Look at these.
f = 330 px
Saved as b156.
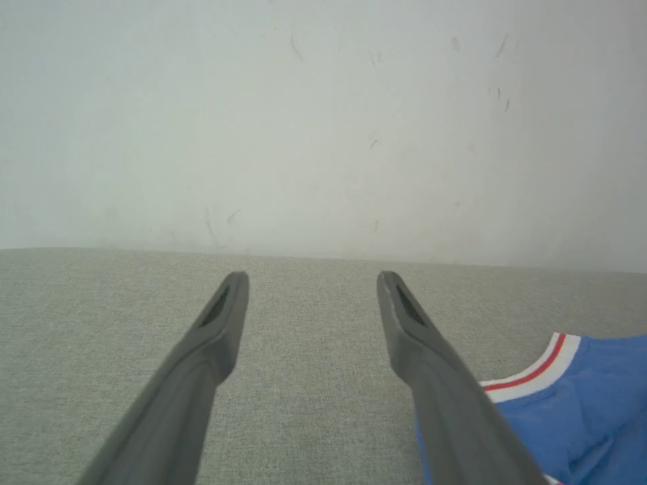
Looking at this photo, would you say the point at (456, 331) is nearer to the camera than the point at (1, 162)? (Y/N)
Y.
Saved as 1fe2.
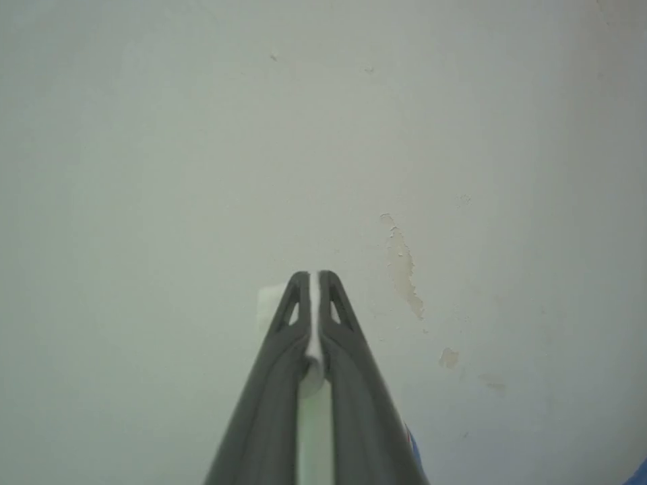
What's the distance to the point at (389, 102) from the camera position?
311 mm.
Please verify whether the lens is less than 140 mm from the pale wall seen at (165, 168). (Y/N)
N.
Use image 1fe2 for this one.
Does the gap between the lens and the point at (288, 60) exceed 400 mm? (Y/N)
N.
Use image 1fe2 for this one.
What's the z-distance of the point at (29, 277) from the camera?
253 mm.
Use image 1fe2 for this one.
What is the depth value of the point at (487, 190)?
347 mm.
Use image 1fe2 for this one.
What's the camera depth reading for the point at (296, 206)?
284 mm.
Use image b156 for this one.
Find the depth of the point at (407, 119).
462 mm.
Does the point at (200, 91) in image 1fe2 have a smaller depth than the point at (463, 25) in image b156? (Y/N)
Y.
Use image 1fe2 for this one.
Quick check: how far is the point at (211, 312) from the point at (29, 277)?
141 mm.
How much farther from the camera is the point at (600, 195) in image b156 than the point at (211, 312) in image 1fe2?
267 mm.
